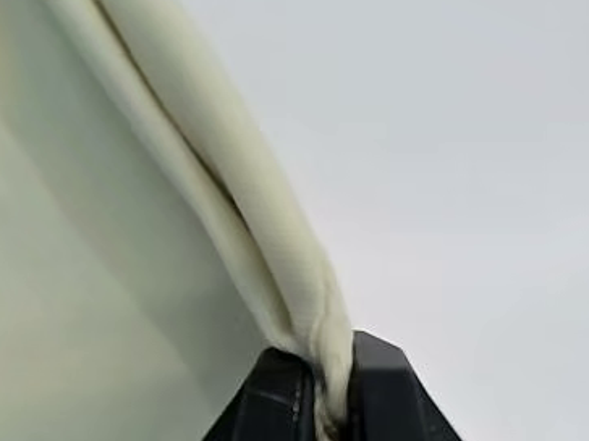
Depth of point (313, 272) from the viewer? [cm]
8
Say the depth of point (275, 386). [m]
0.07
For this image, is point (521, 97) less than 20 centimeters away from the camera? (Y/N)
N.
